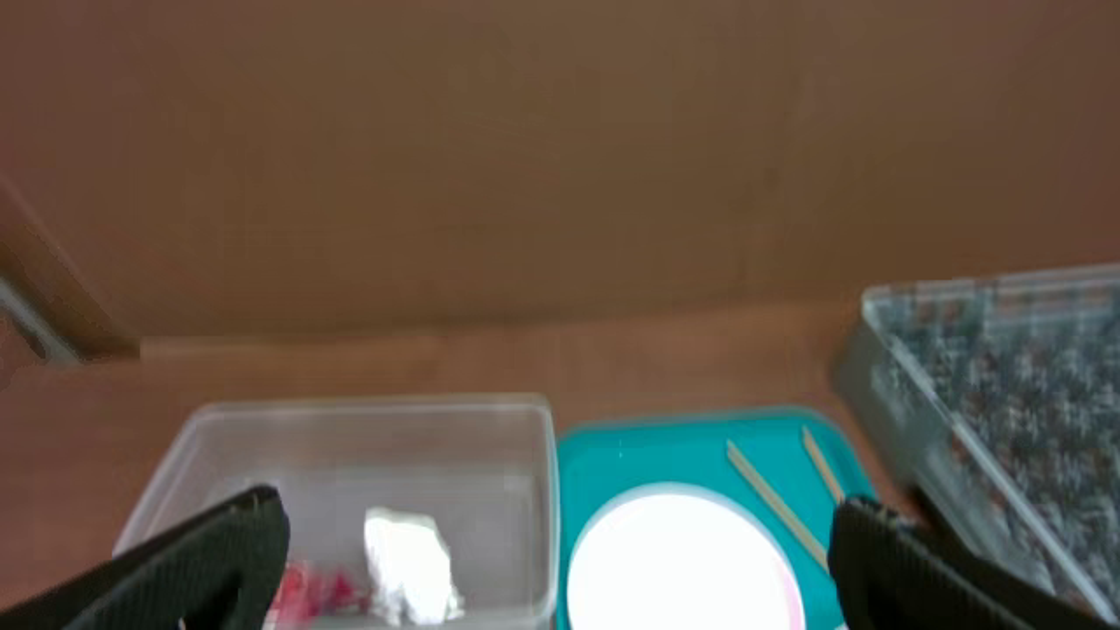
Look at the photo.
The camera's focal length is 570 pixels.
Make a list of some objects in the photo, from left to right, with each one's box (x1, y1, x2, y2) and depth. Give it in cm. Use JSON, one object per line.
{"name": "clear plastic bin", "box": [114, 396, 558, 630], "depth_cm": 55.0}
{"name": "teal tray", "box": [556, 408, 875, 630], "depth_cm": 56.6}
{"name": "white round plate", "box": [567, 483, 805, 630], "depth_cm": 49.0}
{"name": "wooden chopstick", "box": [728, 439, 828, 574], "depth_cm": 50.6}
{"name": "clear plastic bin", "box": [836, 266, 1120, 623], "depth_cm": 59.3}

